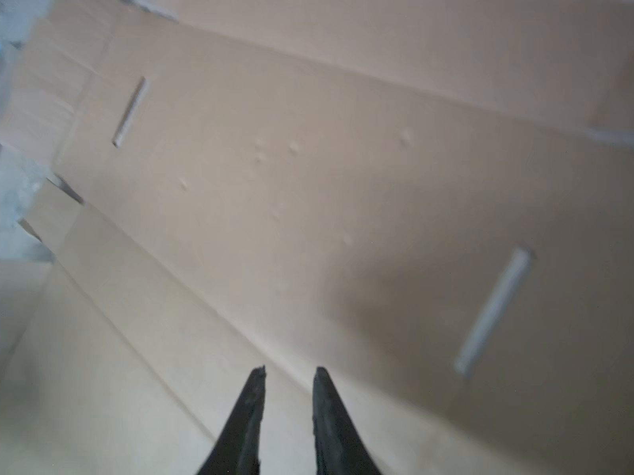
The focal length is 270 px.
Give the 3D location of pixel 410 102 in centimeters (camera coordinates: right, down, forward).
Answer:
(4.8, -6.7, 14.8)

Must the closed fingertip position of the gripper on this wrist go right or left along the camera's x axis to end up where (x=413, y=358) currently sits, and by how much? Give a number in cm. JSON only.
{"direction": "right", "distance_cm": 5.5}

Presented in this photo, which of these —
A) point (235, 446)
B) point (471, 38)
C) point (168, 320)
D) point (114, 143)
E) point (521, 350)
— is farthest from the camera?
point (114, 143)

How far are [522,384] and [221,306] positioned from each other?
0.148 meters

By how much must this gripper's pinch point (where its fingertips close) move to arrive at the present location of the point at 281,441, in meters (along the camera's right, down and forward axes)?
(-0.008, 0.050, 0.045)

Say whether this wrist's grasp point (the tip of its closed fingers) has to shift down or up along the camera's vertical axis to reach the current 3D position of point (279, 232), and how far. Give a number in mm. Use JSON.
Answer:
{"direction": "up", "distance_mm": 52}

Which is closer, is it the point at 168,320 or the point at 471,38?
the point at 471,38

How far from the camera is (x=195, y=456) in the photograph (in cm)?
15.0

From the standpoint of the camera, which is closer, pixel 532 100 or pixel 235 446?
pixel 235 446

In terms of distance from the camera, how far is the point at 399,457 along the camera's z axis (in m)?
0.126

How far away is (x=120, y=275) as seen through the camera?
0.184 metres

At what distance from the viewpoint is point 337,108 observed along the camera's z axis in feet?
0.519

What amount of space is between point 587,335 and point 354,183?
0.363 ft

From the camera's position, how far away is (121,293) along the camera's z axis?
0.182m

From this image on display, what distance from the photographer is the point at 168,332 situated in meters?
0.167

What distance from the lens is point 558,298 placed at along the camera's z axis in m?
0.121

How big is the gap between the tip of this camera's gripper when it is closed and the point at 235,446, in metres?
0.034

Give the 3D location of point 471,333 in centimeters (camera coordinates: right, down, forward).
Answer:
(6.7, 4.0, 12.6)

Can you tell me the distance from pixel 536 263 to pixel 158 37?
29.5 centimetres

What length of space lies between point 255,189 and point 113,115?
16.1cm

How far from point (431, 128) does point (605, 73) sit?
0.223 feet

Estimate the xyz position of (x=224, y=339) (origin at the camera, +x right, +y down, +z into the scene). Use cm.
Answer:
(-5.6, 5.7, 15.5)

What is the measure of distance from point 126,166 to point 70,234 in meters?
0.077

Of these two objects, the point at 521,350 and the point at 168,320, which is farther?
the point at 168,320

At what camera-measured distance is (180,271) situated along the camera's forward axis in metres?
0.171

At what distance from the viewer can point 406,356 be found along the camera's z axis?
0.430 feet

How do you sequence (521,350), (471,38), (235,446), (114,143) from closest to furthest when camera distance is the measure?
1. (235,446)
2. (521,350)
3. (471,38)
4. (114,143)
